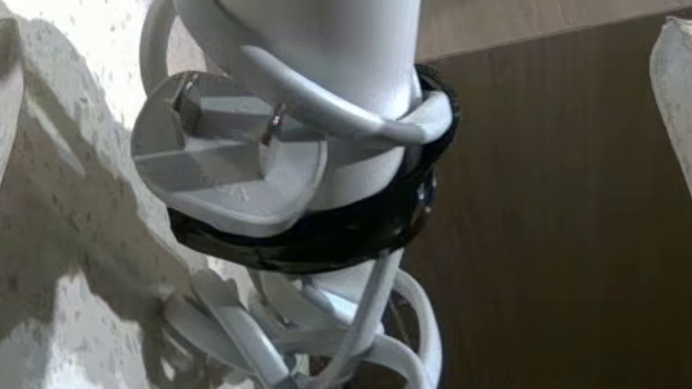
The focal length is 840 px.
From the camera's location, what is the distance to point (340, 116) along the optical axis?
117mm

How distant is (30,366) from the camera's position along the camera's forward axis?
0.14 metres

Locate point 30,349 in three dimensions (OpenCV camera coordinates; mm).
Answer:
(-55, 27, 143)

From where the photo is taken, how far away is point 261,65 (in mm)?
112

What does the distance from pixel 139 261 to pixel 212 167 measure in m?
0.09

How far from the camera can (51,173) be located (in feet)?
0.52

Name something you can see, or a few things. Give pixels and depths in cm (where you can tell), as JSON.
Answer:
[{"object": "black collar", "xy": [348, 229], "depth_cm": 14.6}, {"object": "white cord", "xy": [338, 379]}]

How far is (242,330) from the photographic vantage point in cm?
18.3

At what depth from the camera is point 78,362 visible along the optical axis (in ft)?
0.53

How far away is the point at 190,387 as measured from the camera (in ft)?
0.71

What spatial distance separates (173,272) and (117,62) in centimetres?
5.7

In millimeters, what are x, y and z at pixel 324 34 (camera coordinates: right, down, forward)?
(-3, -22, 111)

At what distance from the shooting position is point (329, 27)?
11.0cm

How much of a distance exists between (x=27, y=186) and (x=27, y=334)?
2.6 centimetres
